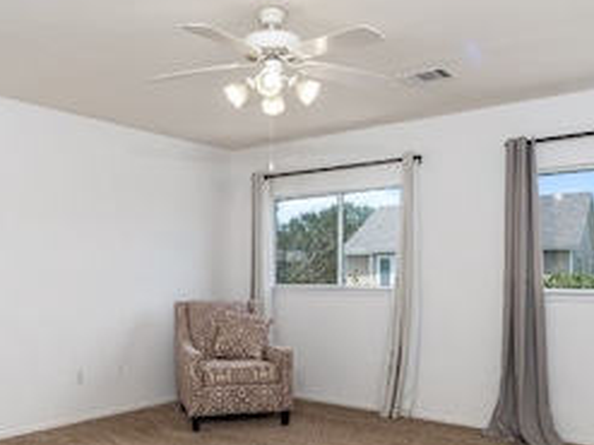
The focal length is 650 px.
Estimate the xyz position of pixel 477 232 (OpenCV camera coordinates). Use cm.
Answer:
(139, 10, 526)

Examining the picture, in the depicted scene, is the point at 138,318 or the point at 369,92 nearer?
the point at 369,92

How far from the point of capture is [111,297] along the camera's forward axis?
17.9 feet

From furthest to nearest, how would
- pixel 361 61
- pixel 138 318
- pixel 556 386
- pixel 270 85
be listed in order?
1. pixel 138 318
2. pixel 556 386
3. pixel 361 61
4. pixel 270 85

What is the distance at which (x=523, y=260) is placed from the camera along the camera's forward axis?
15.9 feet

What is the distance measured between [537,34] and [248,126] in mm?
2641

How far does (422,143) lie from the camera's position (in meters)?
5.60

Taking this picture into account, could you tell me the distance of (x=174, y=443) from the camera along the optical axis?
4472mm

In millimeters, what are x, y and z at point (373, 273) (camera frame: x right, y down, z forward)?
(669, 476, 5924)

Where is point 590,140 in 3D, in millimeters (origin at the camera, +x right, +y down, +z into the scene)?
(2045, -550, 4851)

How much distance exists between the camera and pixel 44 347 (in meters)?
4.86

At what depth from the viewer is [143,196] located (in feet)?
19.1

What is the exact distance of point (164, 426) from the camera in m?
4.93

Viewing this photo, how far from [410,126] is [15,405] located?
12.7 ft

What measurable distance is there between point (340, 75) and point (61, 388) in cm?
325

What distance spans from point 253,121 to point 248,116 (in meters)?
0.17

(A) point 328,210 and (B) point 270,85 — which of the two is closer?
(B) point 270,85

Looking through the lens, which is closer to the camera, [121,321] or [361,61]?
[361,61]

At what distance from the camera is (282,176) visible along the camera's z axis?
21.0ft

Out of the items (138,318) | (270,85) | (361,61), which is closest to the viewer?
(270,85)

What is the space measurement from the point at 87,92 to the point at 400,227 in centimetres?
271

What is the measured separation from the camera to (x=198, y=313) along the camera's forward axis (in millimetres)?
5628

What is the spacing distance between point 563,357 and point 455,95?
2.04 metres
